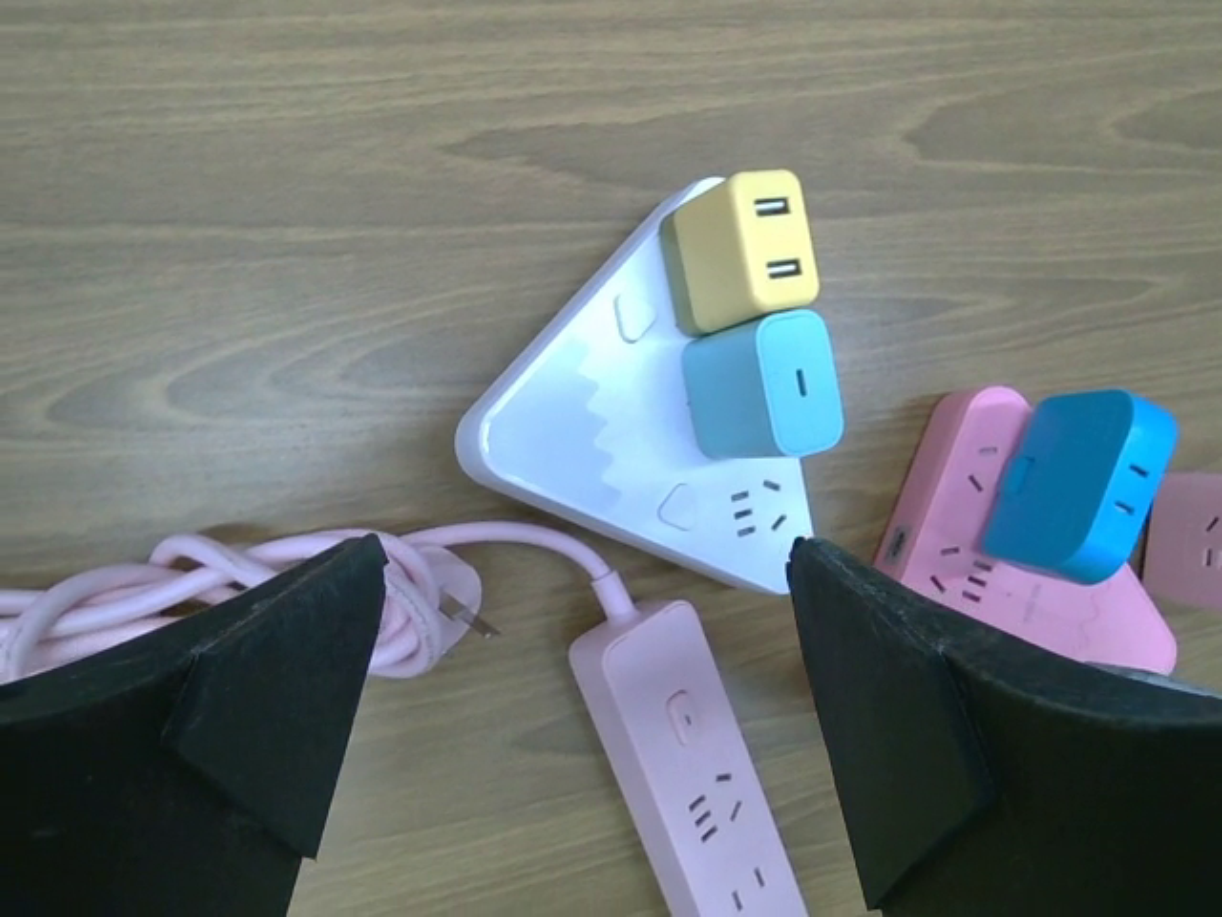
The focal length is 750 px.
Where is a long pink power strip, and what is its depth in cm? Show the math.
Location: (716, 767)
Opposite edges: (624, 798), (747, 752)
Apparent size = sqrt((747 - 624)^2 + (798 - 752)^2) = 131 px
Physical size: about 4.8 cm
Distance = focal length * physical size / apparent size = 750 * 4.8 / 131 = 27.5 cm
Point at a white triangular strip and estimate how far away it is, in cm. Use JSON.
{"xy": [594, 430], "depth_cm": 23.8}
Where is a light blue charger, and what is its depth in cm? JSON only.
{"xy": [762, 383], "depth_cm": 21.6}
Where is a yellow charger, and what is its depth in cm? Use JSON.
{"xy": [743, 251], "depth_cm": 21.0}
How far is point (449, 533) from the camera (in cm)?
26.1
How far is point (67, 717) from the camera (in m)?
0.067
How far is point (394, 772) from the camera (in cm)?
27.1
